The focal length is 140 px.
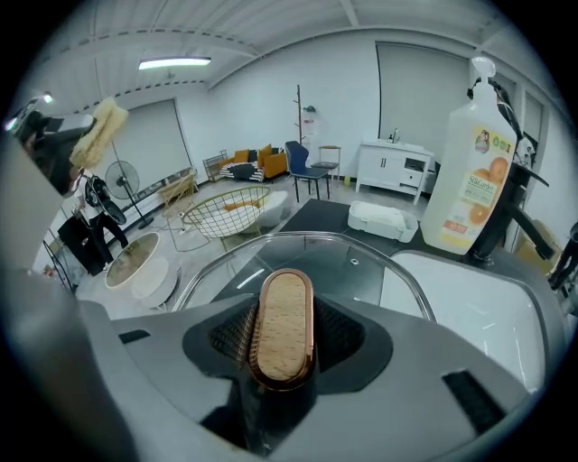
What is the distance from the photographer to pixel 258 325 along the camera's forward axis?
0.281 ft

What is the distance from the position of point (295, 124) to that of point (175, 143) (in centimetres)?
333.2

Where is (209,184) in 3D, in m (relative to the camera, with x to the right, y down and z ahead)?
(-2.215, -1.240, 3.437)

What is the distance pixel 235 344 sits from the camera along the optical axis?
0.070m

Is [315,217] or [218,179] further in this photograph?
[218,179]

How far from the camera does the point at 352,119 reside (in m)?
1.816

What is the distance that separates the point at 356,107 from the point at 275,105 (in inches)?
61.53

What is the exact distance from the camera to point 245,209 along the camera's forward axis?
35.88 inches

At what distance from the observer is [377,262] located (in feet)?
0.560

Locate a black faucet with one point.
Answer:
(506,204)

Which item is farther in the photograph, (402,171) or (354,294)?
(402,171)

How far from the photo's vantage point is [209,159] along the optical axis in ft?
11.222

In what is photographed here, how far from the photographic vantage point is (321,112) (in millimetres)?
1965

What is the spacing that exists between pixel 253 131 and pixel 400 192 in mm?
3360

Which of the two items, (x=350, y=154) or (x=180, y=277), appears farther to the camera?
(x=350, y=154)

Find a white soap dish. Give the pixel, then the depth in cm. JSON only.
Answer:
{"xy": [384, 218], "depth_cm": 20.5}

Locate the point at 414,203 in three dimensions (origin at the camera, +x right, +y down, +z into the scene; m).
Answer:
(1.880, -0.374, 1.590)

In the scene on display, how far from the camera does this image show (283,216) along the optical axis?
170.8 centimetres

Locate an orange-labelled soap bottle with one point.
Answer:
[470,171]

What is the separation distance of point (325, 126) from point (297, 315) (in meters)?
2.846
